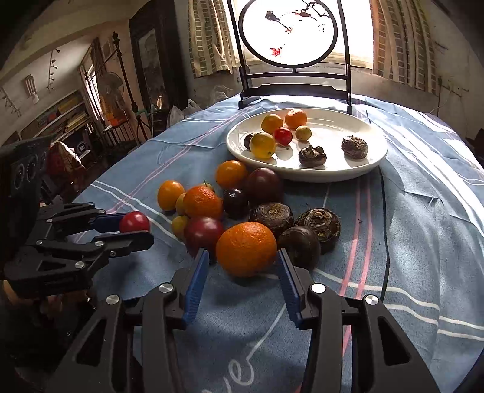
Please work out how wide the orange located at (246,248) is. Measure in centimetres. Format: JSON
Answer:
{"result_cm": 4.4}
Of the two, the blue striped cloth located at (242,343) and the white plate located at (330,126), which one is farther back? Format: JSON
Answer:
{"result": "white plate"}
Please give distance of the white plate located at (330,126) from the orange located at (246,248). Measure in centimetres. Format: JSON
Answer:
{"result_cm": 32.0}
